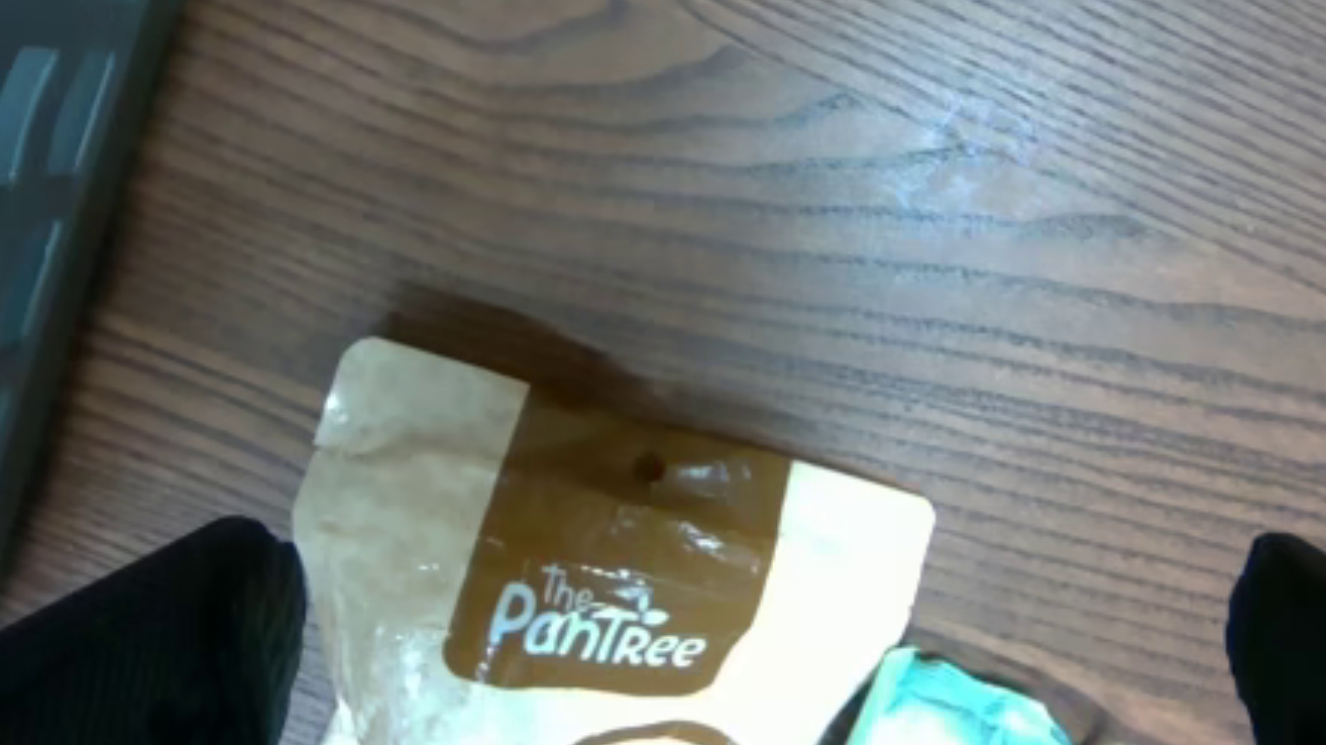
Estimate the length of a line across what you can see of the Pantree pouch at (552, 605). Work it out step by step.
True size ≈ 14.3 cm
Edges: (294, 531), (853, 693)
Size in the image = √((853 - 294)² + (693 - 531)²) = 582 px
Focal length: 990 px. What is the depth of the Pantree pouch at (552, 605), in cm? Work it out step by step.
Distance from the camera = focal length × true size / size in the image = 990 × 14.3 / 582 = 24.3 cm
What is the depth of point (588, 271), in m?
0.25
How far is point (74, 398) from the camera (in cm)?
24.7
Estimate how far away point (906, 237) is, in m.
0.26
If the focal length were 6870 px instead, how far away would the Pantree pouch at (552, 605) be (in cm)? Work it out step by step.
Distance from the camera = focal length × true size / size in the image = 6870 × 14.3 / 582 = 168.8 cm
